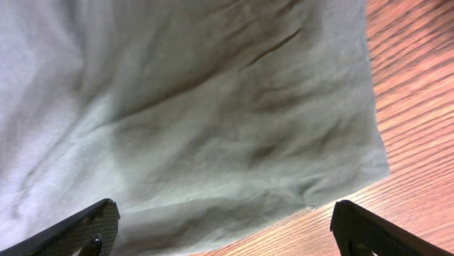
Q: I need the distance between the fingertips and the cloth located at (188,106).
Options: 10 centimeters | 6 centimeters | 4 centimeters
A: 6 centimeters
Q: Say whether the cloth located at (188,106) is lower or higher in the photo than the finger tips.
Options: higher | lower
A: higher
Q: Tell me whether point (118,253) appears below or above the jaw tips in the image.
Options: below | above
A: below
